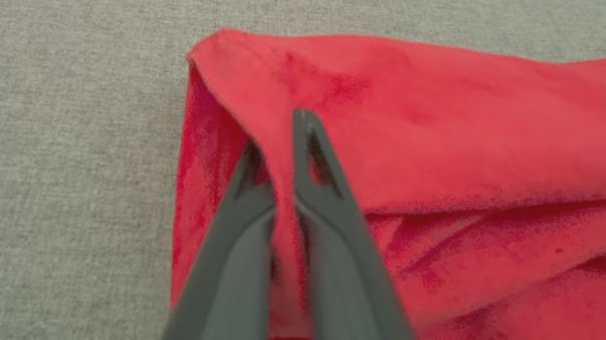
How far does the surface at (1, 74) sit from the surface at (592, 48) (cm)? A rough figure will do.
25 cm
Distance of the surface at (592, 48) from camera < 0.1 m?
Nope
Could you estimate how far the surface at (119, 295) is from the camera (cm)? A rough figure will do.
13 cm
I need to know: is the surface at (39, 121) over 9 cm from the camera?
Yep
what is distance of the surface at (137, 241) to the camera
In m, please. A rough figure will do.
0.14 m
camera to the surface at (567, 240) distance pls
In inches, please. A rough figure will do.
6 in
